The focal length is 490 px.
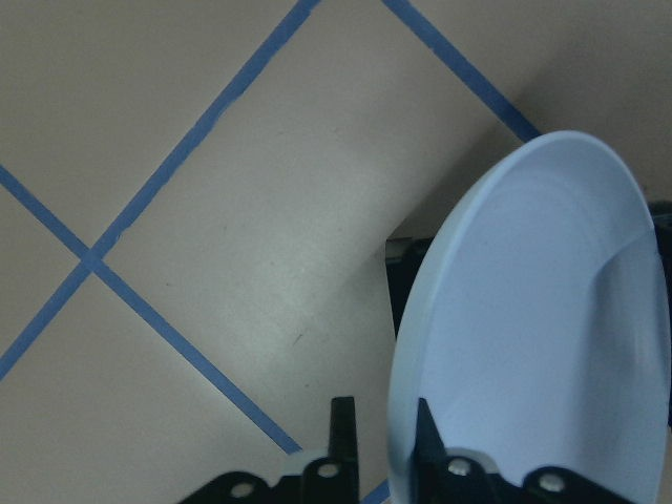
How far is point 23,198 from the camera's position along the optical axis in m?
0.308

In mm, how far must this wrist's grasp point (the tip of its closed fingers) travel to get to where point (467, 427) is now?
63

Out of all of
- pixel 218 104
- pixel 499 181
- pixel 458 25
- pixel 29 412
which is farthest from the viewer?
pixel 29 412

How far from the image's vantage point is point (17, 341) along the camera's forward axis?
1.060 ft

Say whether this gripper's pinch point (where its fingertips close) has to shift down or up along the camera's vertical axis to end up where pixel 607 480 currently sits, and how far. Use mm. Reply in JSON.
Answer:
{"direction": "down", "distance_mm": 54}

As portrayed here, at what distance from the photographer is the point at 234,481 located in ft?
0.350

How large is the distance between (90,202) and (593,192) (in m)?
0.283

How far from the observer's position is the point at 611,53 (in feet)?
0.854

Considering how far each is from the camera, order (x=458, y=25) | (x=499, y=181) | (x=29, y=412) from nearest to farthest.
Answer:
(x=499, y=181) → (x=458, y=25) → (x=29, y=412)

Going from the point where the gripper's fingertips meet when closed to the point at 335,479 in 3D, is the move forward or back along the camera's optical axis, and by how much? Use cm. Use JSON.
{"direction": "back", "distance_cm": 5.0}

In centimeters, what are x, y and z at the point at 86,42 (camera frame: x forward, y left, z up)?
(28.9, 15.0, 12.6)

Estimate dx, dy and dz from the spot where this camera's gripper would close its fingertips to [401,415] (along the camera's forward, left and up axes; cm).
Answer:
(-0.9, -0.7, 0.7)

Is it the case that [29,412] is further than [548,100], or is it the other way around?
[29,412]

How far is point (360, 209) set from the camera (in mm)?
287

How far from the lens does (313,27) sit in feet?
0.900

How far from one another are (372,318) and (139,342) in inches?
5.96

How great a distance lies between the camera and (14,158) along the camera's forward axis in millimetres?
304

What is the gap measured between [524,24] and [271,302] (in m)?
0.213

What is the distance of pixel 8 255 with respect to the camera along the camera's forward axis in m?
0.314

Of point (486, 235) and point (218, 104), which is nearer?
point (486, 235)

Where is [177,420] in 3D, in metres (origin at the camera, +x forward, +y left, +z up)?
(0.320, 0.106, -0.109)

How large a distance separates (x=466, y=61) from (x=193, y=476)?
1.016ft

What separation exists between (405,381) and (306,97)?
184mm

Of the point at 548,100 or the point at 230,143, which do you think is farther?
the point at 230,143

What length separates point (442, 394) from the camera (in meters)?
0.199

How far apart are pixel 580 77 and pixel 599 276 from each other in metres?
0.109

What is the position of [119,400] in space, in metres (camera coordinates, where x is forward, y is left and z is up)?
(0.322, 0.145, -0.097)
